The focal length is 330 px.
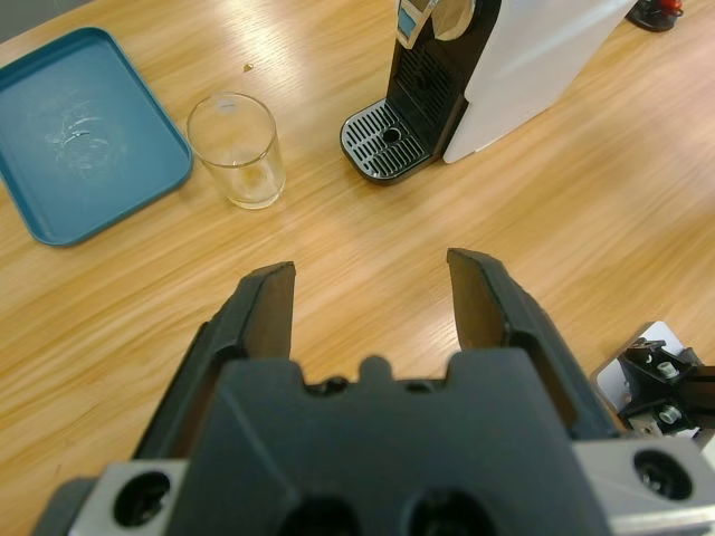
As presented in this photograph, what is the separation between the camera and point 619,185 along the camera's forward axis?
15.52 inches

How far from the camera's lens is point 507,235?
14.43 inches

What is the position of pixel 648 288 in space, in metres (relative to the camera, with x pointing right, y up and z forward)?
(0.317, 0.001, 0.367)

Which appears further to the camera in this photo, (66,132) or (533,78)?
(66,132)

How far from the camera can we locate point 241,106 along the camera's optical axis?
297 mm

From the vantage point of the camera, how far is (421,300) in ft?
1.120

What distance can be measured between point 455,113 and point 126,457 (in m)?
0.418

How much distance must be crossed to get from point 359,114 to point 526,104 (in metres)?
0.177

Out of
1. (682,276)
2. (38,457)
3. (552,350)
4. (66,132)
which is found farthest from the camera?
(682,276)

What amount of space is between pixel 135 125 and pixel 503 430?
450mm

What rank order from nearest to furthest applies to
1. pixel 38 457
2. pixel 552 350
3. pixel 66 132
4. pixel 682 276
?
pixel 552 350
pixel 38 457
pixel 66 132
pixel 682 276

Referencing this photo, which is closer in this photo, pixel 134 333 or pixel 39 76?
pixel 134 333

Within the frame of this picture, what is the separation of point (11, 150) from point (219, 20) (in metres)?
0.272

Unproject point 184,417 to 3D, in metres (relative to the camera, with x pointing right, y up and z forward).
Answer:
(-0.033, -0.023, 0.061)

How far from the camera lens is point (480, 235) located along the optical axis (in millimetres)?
364

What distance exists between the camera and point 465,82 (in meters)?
0.258

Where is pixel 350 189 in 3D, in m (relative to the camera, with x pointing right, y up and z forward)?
(-0.016, 0.109, 0.361)

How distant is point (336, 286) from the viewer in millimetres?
337

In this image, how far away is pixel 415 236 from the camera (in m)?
0.356

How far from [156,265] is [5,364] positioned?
6.27 inches

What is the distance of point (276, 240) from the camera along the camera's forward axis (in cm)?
34.1

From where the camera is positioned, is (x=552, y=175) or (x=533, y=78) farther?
(x=552, y=175)

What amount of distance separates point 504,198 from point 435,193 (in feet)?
0.264
